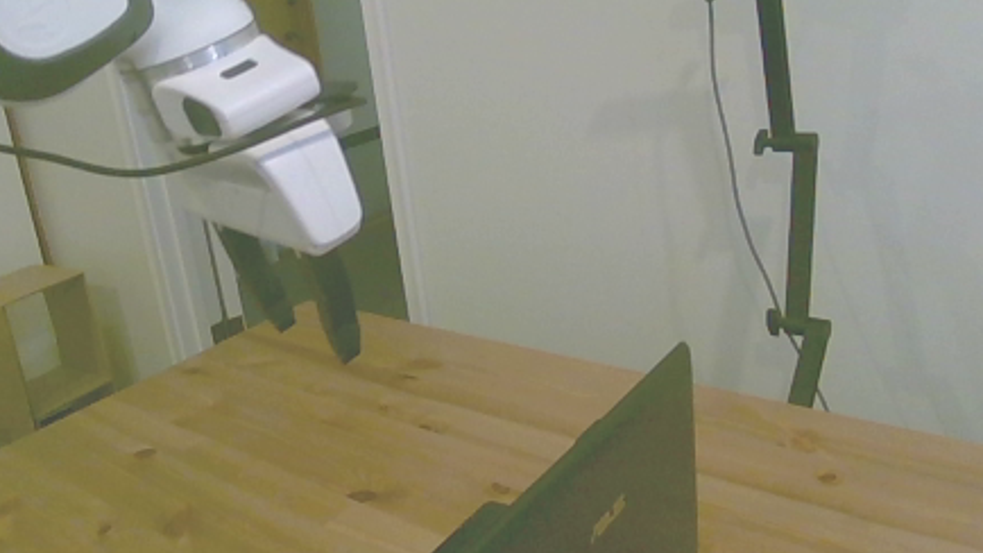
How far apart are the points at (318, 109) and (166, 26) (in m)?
0.095
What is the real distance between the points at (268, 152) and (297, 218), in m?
0.044
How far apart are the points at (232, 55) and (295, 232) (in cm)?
10.8
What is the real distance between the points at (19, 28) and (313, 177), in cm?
16.3
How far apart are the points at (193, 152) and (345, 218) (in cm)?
10.9
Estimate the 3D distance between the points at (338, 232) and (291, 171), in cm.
4.7
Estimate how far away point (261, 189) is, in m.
0.525
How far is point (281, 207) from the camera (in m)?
0.516
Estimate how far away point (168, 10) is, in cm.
49.3
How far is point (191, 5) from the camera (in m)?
0.499
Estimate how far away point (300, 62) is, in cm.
50.6
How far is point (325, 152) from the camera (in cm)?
50.0
